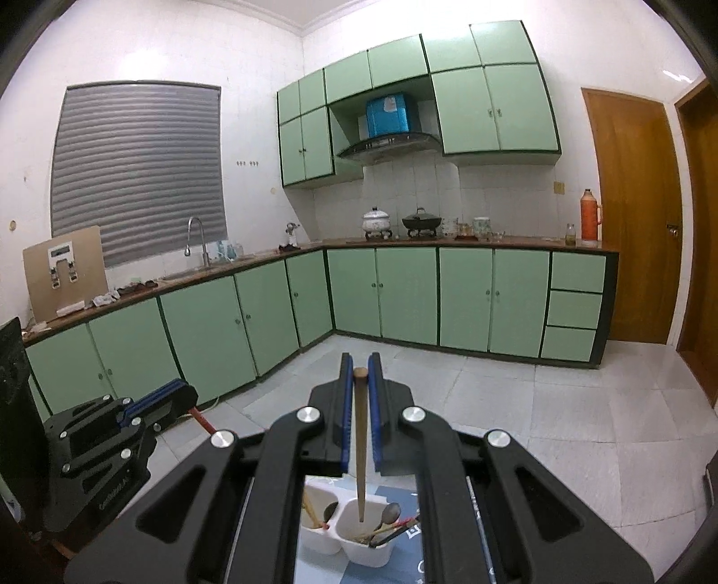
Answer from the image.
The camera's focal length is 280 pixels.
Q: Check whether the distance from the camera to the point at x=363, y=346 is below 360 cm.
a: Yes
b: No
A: a
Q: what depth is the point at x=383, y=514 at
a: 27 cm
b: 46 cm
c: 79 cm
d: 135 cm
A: a
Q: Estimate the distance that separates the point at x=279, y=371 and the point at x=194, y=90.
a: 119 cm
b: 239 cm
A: b
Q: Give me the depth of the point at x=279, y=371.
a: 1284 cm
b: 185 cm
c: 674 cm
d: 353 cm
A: b
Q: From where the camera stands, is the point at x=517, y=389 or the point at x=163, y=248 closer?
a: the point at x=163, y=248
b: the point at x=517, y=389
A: b
